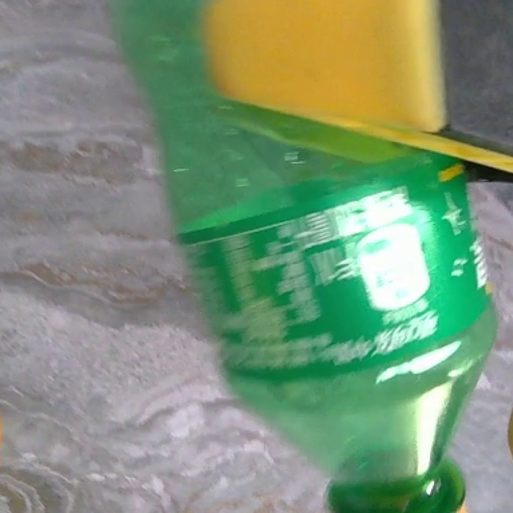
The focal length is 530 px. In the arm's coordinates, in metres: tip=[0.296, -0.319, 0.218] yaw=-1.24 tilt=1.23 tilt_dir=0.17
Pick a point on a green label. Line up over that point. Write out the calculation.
Green label: at (351, 280)
Spot straight below the gripper: below the image
Gap right in the image ≈ 0.008 m
Gap up in the image ≈ 0.016 m
Image right, in the arm's axes = (cos(yaw), sin(yaw)) = (cos(-1.24), sin(-1.24)) = (0.325, -0.946)
Image up, in the arm's axes = (-sin(yaw), cos(yaw)) = (0.946, 0.325)
Move = gap right * image right + gap up * image up = 0.008 * (0.325, -0.946) + 0.016 * (0.946, 0.325) = (0.018, -0.002) m
Goal = tip + move = (0.296, -0.319) + (0.018, -0.002) = (0.314, -0.321) m
Length of the move = sqrt(0.018^2 + (-0.002)^2) = 0.018 m
Already lined up (within 0.02 m)? 0.018 < 0.02, so yes
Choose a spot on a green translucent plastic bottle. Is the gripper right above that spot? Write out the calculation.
Green translucent plastic bottle: at (327, 237)
Spot straight below the gripper: below the image
Gap right in the image ≈ 0.002 m
Gap up in the image ≈ 0.021 m
Image right, in the arm's axes = (cos(yaw), sin(yaw)) = (cos(-1.24), sin(-1.24)) = (0.325, -0.946)
Image up, in the arm's axes = (-sin(yaw), cos(yaw)) = (0.946, 0.325)
Move = gap right * image right + gap up * image up = 0.002 * (0.325, -0.946) + 0.021 * (0.946, 0.325) = (0.021, 0.005) m
Goal = tip + move = (0.296, -0.319) + (0.021, 0.005) = (0.317, -0.314) m
Length of the move = sqrt(0.021^2 + 0.005^2) = 0.022 m
Lined up (within 0.02 m)? 0.022 >= 0.02, so no
